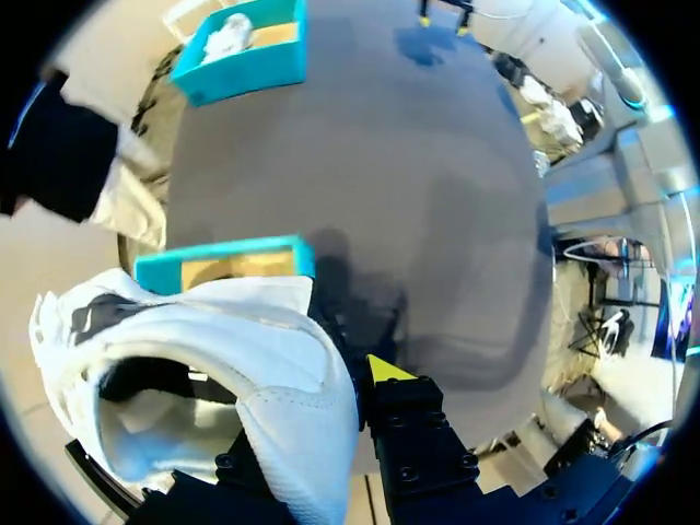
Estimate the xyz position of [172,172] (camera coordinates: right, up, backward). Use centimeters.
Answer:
(-41.8, 22.7, -39.6)

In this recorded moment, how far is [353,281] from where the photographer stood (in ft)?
1.393

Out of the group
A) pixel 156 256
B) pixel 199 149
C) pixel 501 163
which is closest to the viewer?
pixel 156 256

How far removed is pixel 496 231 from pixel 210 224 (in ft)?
2.025

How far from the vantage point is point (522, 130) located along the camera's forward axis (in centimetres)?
45.4

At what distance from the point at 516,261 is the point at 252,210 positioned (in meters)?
0.601

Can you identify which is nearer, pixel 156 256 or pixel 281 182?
pixel 156 256

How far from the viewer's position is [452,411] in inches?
17.47

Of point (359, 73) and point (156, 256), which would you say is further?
point (359, 73)

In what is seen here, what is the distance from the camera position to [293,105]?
1.360 ft

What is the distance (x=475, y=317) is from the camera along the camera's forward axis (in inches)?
17.45

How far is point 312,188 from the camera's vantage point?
41.8 cm

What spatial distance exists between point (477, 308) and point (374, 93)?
1.783 ft

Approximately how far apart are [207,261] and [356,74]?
1.805 ft

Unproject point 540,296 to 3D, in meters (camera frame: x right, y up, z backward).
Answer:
(0.517, -0.079, -0.458)

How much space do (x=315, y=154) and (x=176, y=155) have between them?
0.354 metres

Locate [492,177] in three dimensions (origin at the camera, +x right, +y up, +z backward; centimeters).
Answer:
(34.6, 21.5, -44.5)

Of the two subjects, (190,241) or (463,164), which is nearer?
(190,241)

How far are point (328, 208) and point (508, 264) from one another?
424 mm

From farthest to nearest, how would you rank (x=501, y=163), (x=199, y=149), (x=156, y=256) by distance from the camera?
(x=501, y=163)
(x=199, y=149)
(x=156, y=256)

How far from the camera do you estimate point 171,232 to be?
1.302ft

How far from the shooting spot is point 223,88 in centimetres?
36.1

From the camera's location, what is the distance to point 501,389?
17.87 inches
